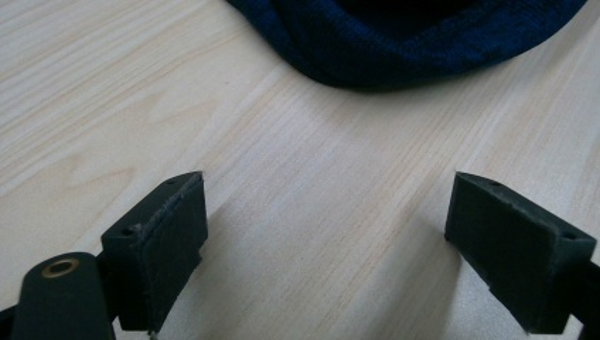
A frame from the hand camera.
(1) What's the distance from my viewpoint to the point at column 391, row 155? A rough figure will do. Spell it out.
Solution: Thirteen centimetres
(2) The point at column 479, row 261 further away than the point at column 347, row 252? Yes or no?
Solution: No
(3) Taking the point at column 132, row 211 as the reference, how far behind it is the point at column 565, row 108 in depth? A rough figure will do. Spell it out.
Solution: Seven centimetres
